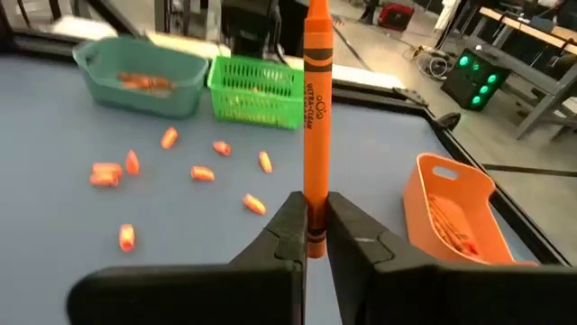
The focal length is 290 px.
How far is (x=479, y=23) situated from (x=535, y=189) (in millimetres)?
2094

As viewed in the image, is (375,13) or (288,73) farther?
(375,13)

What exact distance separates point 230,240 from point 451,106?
336.3 centimetres

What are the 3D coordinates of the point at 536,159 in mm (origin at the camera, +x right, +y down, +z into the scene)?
(2224, -38, 2593)

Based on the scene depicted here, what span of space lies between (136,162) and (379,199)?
293 millimetres

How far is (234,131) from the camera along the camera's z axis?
419 millimetres

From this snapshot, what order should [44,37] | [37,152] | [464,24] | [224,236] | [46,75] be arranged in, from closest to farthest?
[224,236] < [37,152] < [46,75] < [44,37] < [464,24]

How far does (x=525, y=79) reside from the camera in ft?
9.284

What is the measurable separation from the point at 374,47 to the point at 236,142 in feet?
13.749

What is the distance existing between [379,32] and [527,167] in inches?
125.97

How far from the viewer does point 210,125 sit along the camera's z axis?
41.5 cm

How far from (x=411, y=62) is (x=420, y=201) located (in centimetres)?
415.0

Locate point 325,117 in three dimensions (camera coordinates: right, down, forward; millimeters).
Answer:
(12, -14, 89)

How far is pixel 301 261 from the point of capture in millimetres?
62

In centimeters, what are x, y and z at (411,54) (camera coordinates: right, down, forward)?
(179.2, -157.4, 422.6)

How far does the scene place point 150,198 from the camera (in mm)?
297

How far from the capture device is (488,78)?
293.1cm

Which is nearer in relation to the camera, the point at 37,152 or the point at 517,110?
the point at 37,152

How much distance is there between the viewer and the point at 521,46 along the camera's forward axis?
2969 mm

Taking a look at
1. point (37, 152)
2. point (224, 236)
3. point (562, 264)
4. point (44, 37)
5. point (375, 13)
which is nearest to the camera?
point (224, 236)

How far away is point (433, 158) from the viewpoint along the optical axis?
1.240ft

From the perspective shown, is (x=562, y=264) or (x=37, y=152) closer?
(x=37, y=152)

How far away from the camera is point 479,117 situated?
3.056m
